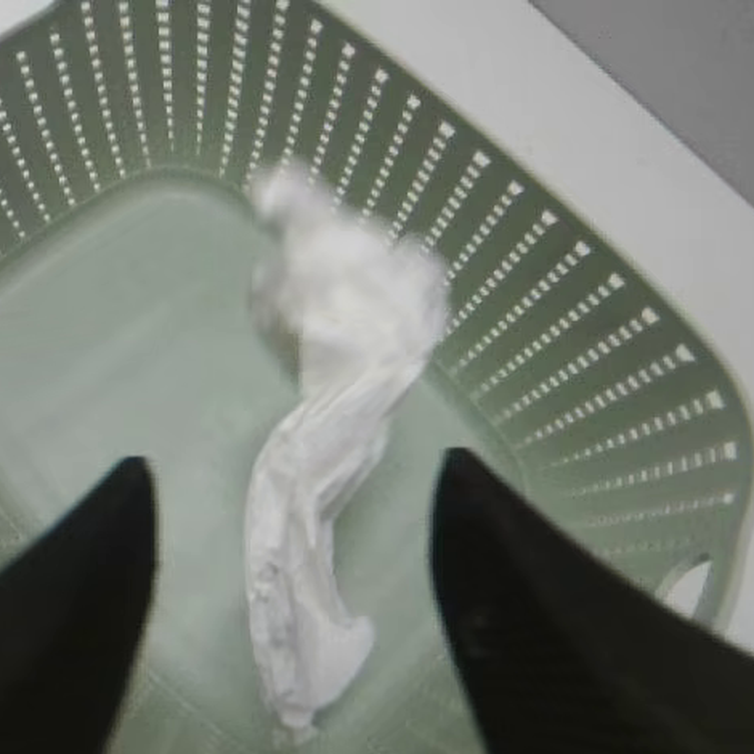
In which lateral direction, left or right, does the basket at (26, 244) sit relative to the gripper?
Left
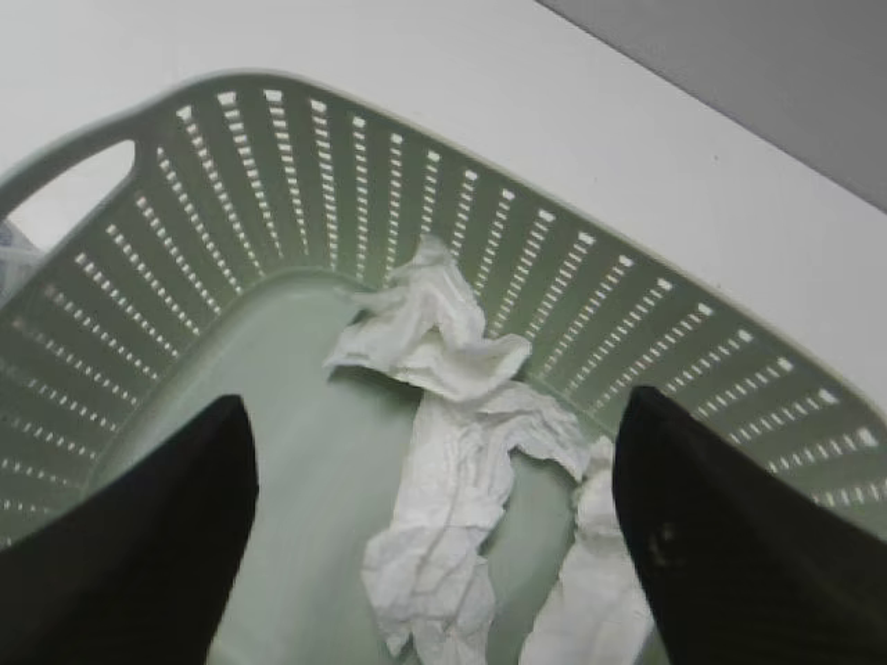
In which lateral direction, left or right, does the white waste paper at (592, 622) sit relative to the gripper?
Right
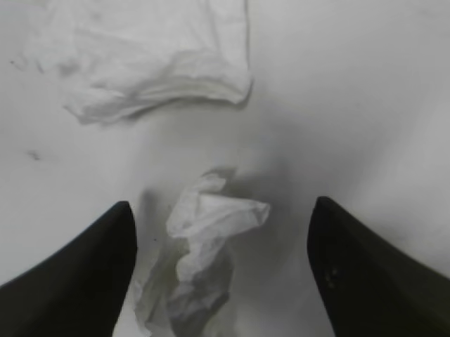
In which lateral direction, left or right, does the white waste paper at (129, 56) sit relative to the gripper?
Left
